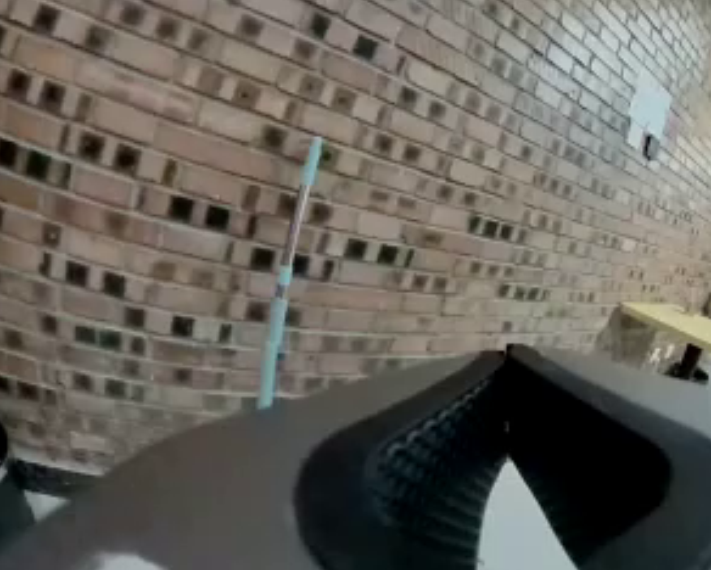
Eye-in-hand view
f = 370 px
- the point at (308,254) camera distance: 84.3 cm.
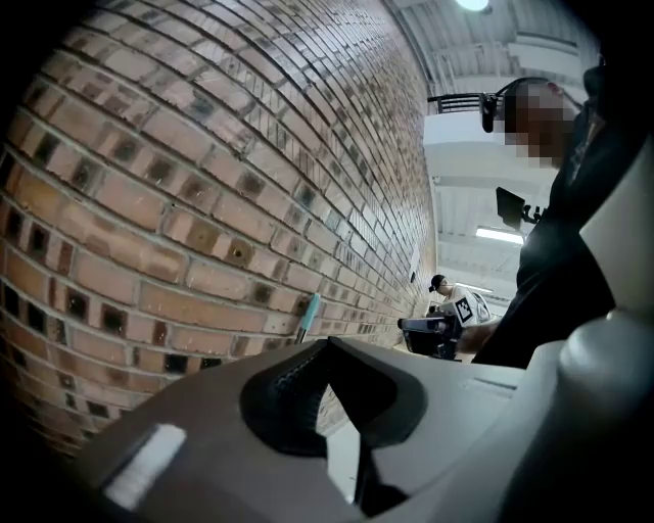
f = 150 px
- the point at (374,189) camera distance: 55.6 cm.
